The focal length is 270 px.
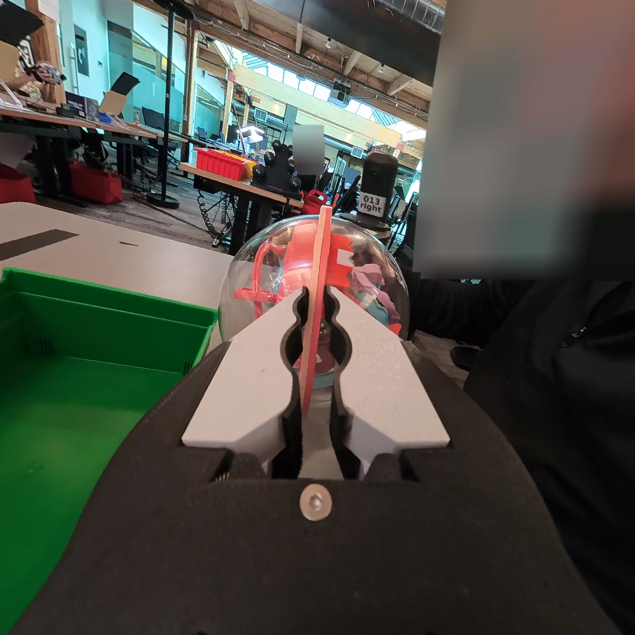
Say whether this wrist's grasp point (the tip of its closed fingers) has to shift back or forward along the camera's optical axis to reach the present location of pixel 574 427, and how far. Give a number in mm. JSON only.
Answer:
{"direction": "forward", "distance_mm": 89}

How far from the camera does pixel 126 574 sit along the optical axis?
41 mm

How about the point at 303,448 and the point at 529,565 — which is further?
the point at 303,448

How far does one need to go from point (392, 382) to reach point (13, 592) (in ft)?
0.904

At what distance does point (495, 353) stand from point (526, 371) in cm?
5.9

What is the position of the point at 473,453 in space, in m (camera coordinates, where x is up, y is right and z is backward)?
(-0.031, 0.035, -0.061)

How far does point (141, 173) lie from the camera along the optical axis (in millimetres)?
3864

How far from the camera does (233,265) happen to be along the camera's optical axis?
0.610 feet

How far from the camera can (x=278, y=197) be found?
1661mm

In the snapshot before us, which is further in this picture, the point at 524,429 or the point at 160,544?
the point at 524,429

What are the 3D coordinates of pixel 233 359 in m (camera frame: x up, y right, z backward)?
(-0.014, -0.027, -0.087)

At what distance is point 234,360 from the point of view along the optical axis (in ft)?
0.284

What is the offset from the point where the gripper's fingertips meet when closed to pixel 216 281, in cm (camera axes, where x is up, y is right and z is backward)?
(6.5, -22.7, -44.9)

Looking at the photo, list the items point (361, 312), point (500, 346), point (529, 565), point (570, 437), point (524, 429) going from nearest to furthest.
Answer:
1. point (529, 565)
2. point (361, 312)
3. point (570, 437)
4. point (524, 429)
5. point (500, 346)

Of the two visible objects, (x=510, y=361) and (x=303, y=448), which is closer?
(x=303, y=448)

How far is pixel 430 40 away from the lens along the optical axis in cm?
323.0

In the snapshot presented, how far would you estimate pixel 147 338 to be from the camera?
32.2 centimetres

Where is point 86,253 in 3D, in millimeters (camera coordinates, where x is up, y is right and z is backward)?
(129, -463, -533)

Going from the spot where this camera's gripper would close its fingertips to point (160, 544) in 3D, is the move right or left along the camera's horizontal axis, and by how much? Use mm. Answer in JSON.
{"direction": "left", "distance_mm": 26}

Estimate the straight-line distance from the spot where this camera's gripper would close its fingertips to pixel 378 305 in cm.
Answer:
4.1

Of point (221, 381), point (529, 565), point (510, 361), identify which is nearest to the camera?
point (529, 565)

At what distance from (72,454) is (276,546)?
0.299 meters

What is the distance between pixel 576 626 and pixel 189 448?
0.238 ft

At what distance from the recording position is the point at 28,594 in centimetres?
16.8

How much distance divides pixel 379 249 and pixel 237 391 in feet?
0.465

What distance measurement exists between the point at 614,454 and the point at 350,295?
24.9 centimetres

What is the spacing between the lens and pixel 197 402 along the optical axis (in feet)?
0.239
